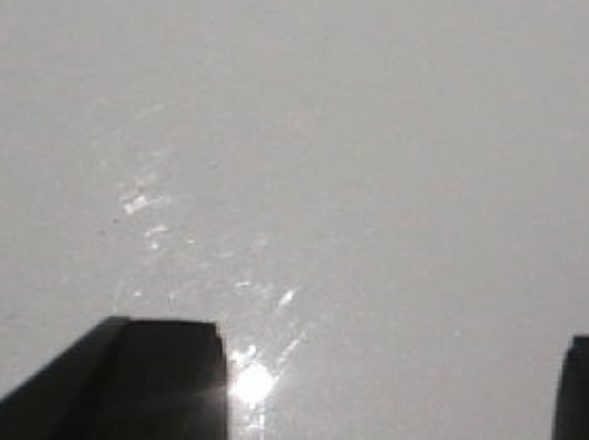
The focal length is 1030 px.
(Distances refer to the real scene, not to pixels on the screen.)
distance from point (x=374, y=13) to point (x=571, y=166) - 0.129 m
distance from point (x=543, y=271) to point (x=32, y=438) - 0.311 m
distance from point (x=24, y=72) to point (x=512, y=141) - 0.223 m
point (x=543, y=271) distance from viewpoint - 0.379 m
